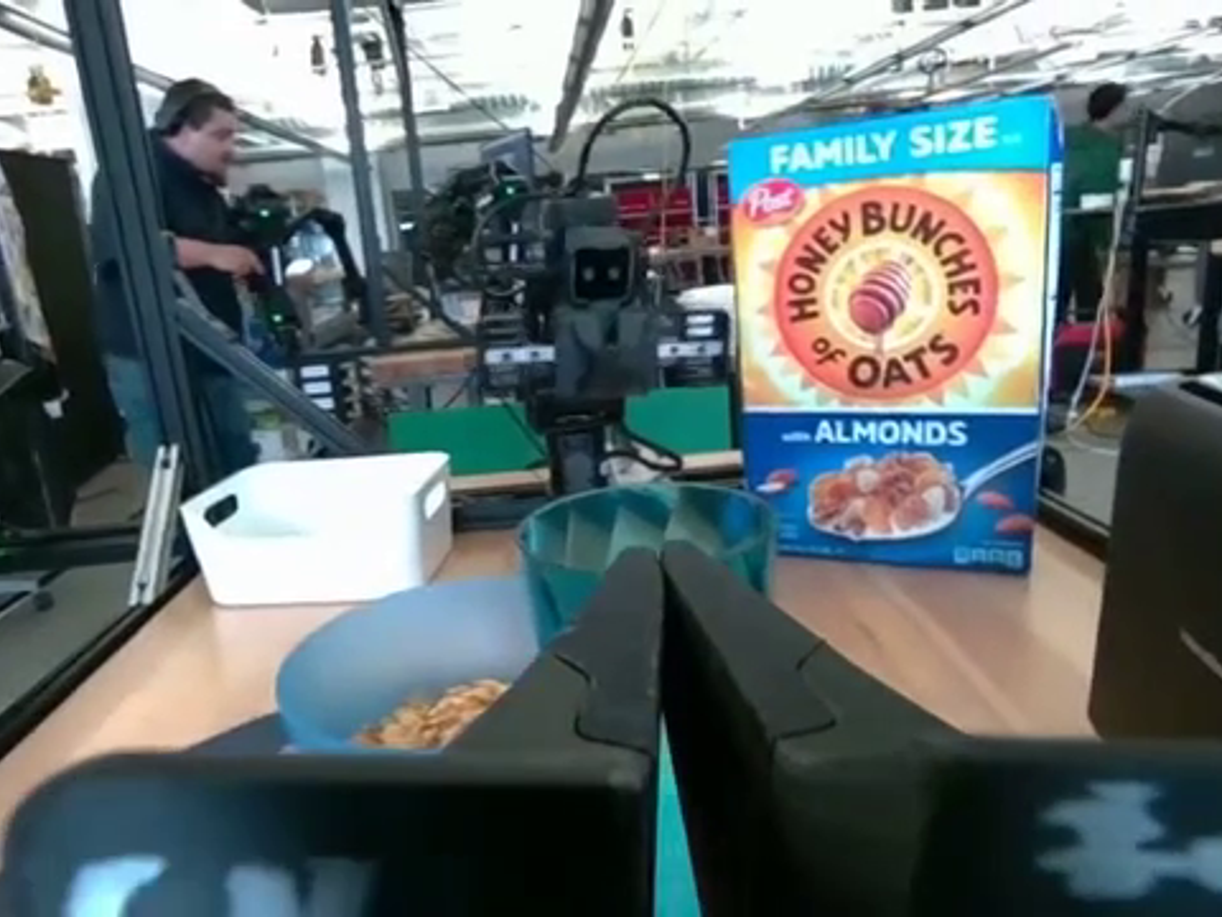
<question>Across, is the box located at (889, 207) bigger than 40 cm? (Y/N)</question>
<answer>N</answer>
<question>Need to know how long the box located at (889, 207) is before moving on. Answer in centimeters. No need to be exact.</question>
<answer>30</answer>
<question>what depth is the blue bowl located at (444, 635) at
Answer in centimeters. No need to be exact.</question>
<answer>47</answer>
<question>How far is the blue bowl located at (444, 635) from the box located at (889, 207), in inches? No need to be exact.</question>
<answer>15</answer>
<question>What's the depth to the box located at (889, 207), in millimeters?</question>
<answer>540</answer>
